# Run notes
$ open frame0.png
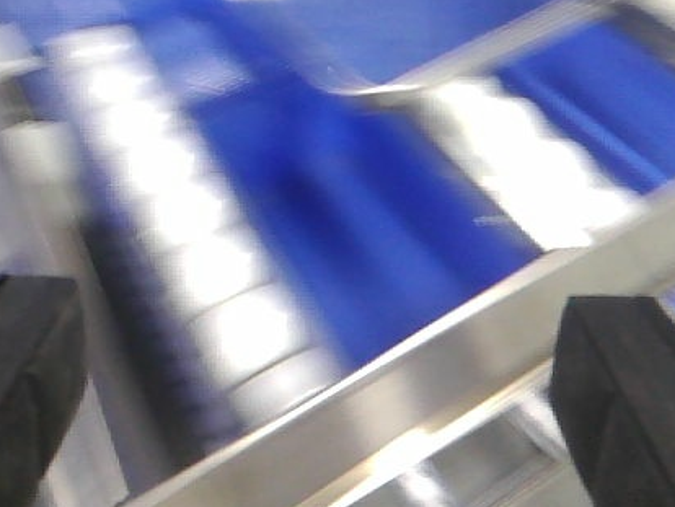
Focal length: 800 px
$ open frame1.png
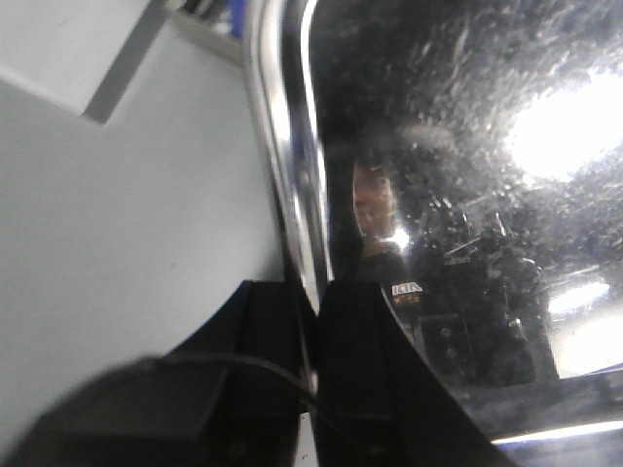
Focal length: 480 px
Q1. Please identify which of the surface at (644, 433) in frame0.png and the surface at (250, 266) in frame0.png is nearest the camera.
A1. It looks like the surface at (644, 433) in frame0.png is nearer.

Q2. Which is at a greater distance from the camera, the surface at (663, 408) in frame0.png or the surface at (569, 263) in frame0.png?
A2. The surface at (569, 263) in frame0.png is further.

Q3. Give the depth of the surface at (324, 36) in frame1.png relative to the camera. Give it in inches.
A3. Somewhere near 5.2 inches.

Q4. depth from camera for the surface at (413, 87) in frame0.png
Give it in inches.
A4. The surface at (413, 87) in frame0.png sits about 16.4 inches away.

